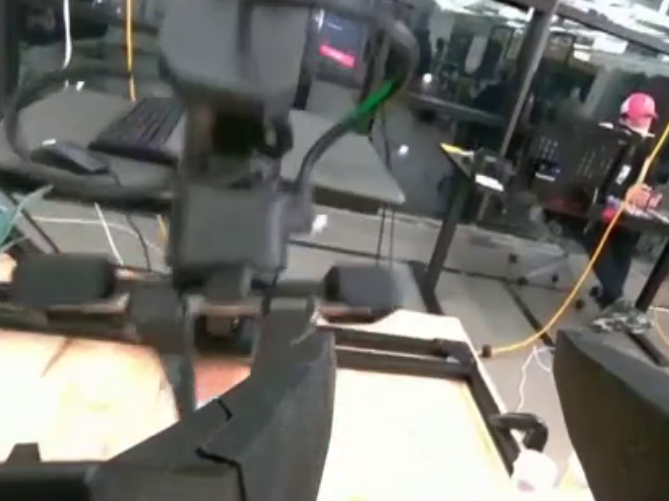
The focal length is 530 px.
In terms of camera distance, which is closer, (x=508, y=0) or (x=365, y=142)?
(x=365, y=142)

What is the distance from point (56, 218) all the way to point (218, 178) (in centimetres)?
78.7

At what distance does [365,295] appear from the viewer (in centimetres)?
31.7

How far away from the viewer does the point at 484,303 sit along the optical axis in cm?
293.4

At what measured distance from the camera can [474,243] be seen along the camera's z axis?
139.67 inches

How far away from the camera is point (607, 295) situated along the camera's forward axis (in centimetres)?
299.3

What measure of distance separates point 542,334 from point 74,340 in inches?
98.94

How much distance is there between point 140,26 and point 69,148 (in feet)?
8.601

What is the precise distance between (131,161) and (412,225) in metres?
2.797

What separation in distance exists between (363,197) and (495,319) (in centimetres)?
197.5

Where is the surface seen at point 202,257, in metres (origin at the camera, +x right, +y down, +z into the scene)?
(-0.066, 0.004, 0.281)

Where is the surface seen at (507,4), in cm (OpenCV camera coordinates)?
(112.4, -160.7, 331.3)

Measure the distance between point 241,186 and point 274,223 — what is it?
1.02 inches

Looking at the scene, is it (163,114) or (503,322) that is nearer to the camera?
(163,114)

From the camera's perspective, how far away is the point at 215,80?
251 mm

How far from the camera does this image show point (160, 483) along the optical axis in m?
0.044

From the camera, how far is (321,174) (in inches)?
42.00

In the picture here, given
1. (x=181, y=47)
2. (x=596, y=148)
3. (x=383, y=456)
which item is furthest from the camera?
(x=596, y=148)

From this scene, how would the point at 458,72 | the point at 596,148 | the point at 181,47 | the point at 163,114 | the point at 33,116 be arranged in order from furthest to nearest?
the point at 458,72 > the point at 596,148 > the point at 163,114 > the point at 33,116 > the point at 181,47

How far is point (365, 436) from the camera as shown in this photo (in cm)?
62.9

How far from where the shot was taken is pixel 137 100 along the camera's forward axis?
4.554 feet

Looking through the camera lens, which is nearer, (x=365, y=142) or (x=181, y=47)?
(x=181, y=47)

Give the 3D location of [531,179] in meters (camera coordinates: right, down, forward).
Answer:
(0.862, -0.310, 2.212)
